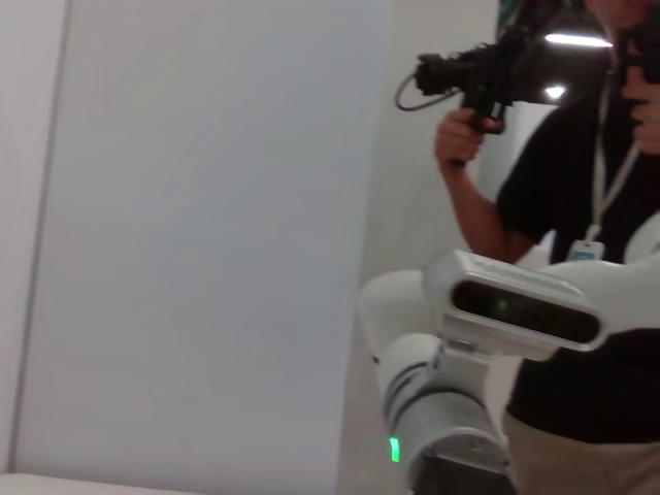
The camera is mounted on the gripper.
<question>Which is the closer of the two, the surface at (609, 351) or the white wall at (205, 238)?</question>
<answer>white wall at (205, 238)</answer>
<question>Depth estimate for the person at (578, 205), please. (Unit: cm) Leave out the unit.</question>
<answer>93.0</answer>
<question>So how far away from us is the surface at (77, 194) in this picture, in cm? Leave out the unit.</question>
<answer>75.7</answer>
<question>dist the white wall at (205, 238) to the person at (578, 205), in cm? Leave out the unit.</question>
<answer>54.6</answer>
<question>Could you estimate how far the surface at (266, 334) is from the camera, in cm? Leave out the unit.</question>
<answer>76.6</answer>
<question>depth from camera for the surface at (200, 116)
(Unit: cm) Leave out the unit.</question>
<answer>75.7</answer>
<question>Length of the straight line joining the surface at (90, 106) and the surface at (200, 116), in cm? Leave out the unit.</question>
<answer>13.1</answer>
